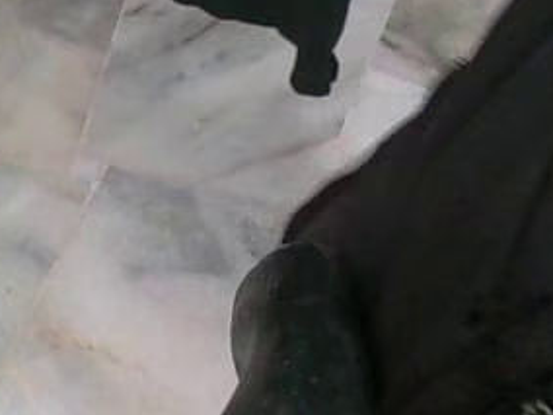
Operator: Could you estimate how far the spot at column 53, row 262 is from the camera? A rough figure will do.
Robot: Roughly 81cm
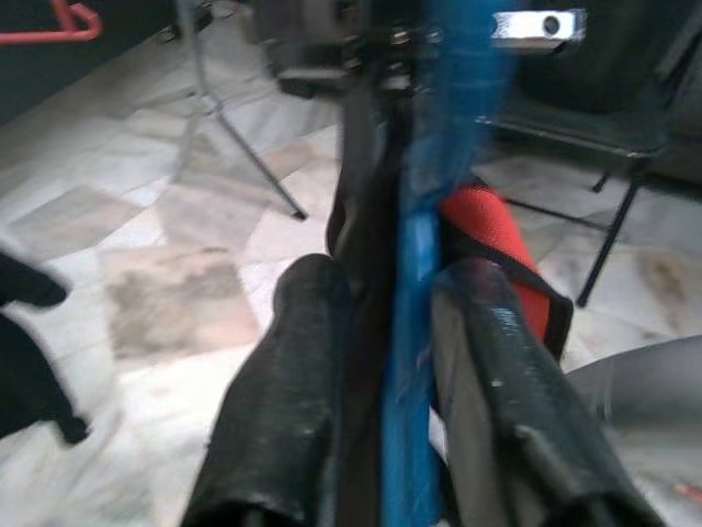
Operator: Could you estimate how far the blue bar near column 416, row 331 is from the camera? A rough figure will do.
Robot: Roughly 10cm
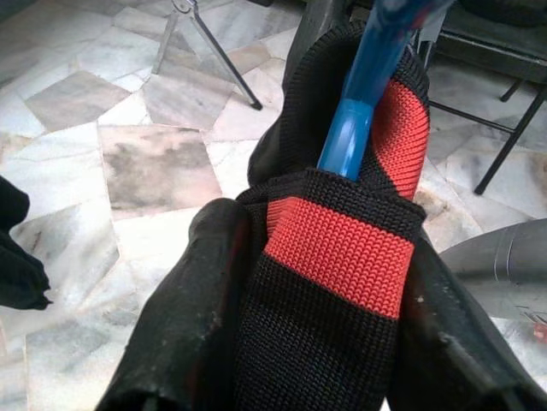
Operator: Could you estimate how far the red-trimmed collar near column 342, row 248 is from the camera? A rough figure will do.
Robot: Roughly 6cm
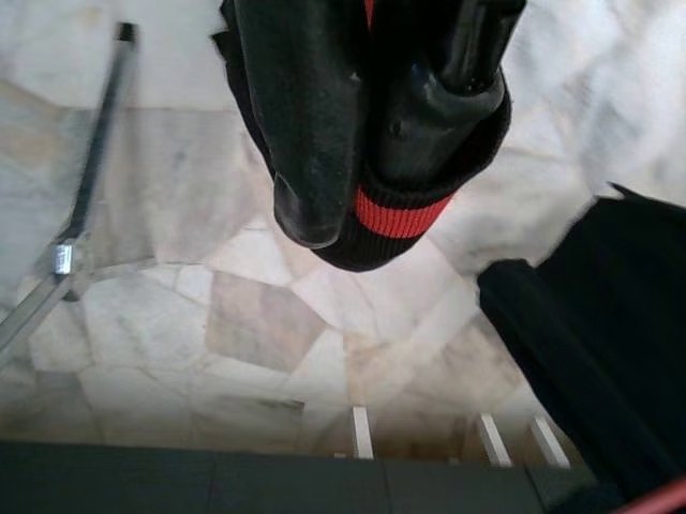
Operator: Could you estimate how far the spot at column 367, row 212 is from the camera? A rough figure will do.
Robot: Roughly 8cm
